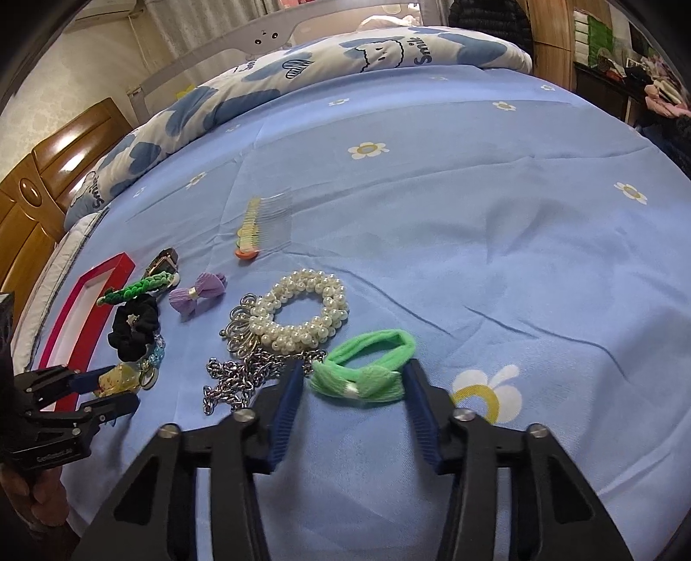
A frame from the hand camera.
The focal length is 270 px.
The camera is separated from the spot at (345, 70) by 58.3 cm.
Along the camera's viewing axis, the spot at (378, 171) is 25.3 cm out.
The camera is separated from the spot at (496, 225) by 17.4 cm.
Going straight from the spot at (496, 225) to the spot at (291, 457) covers 20.1 cm.
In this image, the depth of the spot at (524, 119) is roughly 29.2 cm.
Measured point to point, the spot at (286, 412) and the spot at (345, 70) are 86.9 cm apart.
